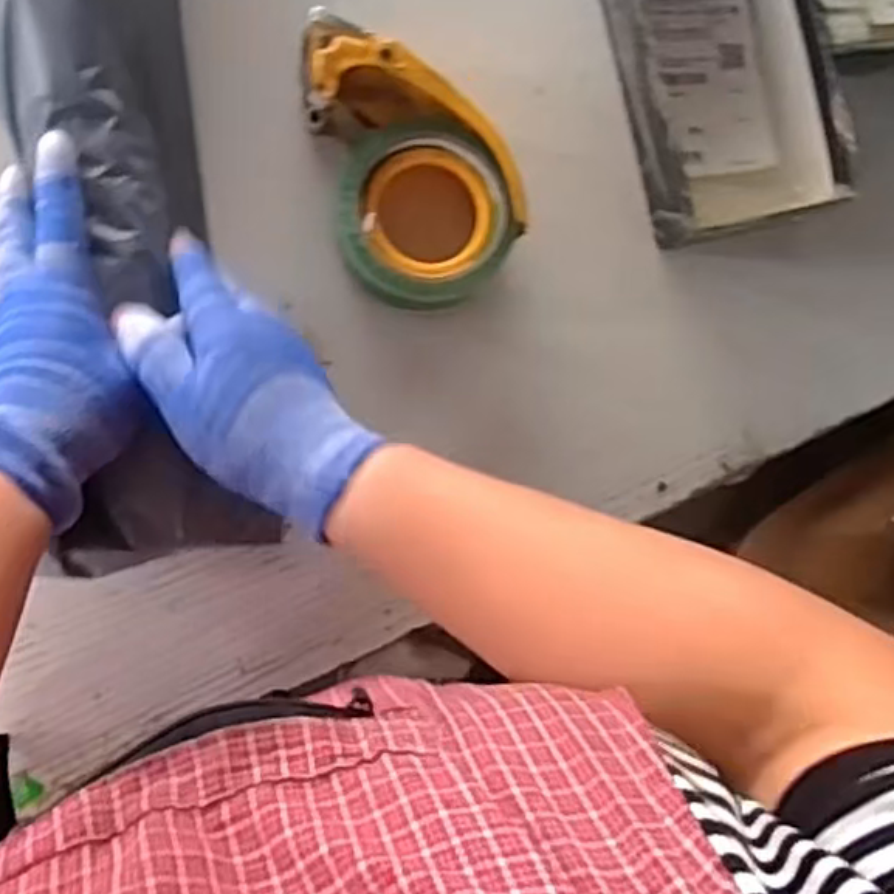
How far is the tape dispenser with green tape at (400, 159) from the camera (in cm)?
53.5
